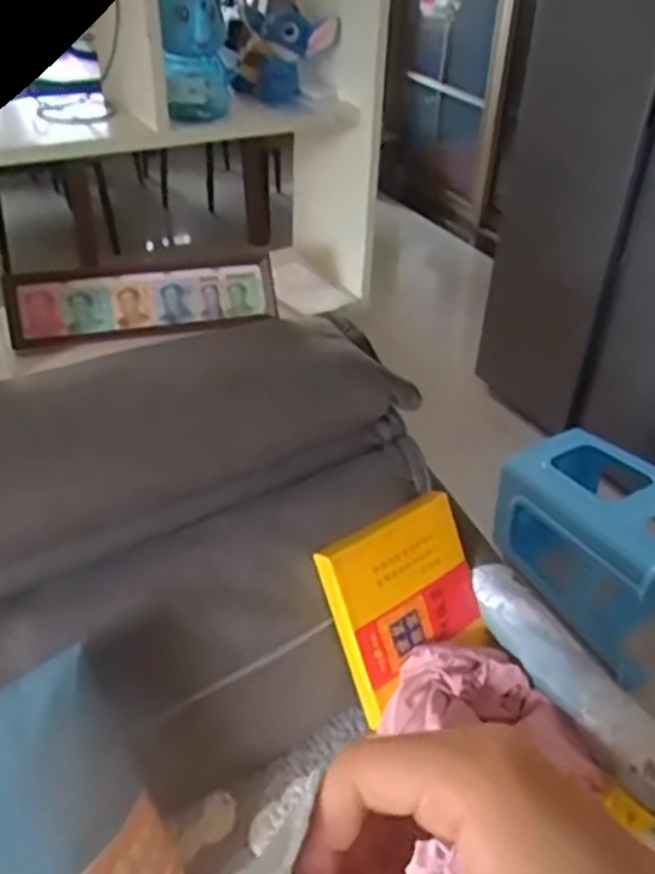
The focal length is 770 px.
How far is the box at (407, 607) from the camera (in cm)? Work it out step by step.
Opposite edges: (317, 552), (375, 729)
Actual size: about 27.1 cm
Size in the image = sqrt((375 - 317)^2 + (729 - 552)^2) = 186 px
Depth = focal length * actual size / size in the image = 770 * 27.1 / 186 = 112.2 cm
